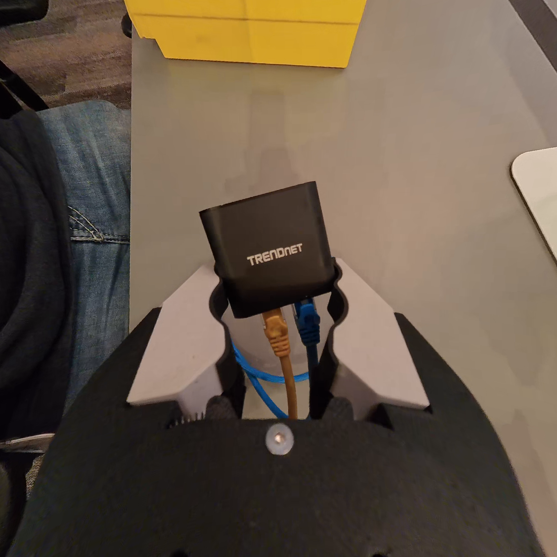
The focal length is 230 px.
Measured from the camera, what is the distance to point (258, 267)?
4.11 inches

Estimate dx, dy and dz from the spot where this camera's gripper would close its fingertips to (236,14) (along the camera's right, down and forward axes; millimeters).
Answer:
(-50, -295, 123)

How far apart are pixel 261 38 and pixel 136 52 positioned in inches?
8.18

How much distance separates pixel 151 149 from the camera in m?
0.305

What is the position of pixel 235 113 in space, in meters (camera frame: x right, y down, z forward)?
(-0.057, -0.223, 0.315)

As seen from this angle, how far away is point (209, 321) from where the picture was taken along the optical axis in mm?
84

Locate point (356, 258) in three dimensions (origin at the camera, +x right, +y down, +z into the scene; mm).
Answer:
(85, -22, 255)

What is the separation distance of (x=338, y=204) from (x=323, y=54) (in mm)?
204

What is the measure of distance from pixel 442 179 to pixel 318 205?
10.24 inches

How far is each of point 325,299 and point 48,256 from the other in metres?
0.286

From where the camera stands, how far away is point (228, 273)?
0.344 feet

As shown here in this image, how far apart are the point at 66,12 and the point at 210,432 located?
2.647 meters

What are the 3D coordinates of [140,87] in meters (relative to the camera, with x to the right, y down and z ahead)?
(-0.197, -0.274, 0.335)

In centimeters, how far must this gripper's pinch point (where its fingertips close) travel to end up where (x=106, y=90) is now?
185.7

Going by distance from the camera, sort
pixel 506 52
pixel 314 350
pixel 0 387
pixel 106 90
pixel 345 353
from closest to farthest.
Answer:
pixel 345 353
pixel 314 350
pixel 0 387
pixel 506 52
pixel 106 90

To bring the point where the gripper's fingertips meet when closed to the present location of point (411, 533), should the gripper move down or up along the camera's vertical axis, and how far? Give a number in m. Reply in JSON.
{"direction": "down", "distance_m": 0.057}

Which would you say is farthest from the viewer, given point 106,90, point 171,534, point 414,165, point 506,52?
point 106,90

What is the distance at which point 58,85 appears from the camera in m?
1.348

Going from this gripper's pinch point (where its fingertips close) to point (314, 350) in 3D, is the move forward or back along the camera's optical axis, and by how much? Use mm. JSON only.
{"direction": "back", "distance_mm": 26}

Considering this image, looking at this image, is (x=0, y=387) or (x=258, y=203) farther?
(x=0, y=387)

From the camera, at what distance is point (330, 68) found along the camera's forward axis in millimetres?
330

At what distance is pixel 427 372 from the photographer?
6.8cm

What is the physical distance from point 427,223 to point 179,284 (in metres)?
0.284

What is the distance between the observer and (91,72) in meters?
1.364

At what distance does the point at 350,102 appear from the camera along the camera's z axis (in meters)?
0.313

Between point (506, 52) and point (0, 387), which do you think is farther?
point (506, 52)

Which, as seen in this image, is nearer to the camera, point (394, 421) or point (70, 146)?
point (394, 421)
